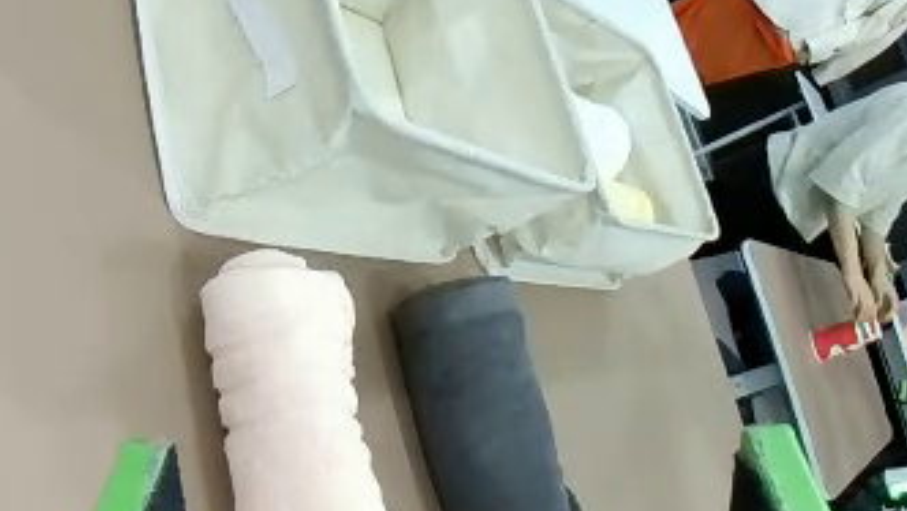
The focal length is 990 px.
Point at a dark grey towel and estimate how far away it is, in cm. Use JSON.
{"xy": [490, 430], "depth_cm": 58.4}
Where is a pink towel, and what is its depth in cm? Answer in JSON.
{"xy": [307, 471], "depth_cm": 43.7}
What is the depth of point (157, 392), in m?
0.46
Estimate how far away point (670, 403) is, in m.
1.01
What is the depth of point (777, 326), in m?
2.07
